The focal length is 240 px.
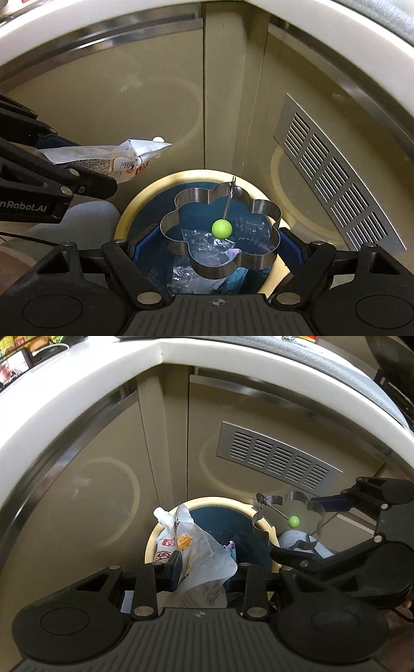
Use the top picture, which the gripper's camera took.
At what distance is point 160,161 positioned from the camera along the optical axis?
451mm

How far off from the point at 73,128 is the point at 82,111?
0.03 m

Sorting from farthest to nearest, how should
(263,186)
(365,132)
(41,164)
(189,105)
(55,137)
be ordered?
(263,186) > (189,105) > (365,132) > (55,137) > (41,164)

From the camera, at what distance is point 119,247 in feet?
0.28

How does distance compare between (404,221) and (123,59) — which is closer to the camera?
(404,221)

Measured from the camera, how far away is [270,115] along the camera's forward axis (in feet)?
1.08

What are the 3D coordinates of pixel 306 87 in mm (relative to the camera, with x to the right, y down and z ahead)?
(110, -91, 237)

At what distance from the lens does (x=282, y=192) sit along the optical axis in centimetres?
37.0

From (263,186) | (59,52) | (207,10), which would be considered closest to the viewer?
(59,52)

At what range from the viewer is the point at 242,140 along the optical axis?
1.491 feet

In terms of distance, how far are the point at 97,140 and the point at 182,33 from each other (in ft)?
0.68

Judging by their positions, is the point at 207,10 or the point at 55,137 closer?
the point at 55,137

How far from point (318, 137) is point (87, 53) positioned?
0.29 meters

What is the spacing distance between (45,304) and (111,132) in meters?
0.34

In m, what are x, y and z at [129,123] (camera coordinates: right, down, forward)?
(-0.121, -0.070, 0.352)

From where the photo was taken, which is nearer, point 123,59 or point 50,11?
point 50,11

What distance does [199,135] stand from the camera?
441mm

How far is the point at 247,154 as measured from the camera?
453 millimetres

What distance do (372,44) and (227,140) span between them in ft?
1.20

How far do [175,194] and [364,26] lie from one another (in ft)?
1.34

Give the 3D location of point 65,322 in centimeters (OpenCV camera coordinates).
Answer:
(-3.5, 3.6, 4.0)

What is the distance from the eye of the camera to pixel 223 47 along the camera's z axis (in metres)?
0.31

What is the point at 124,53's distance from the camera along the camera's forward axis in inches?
10.23
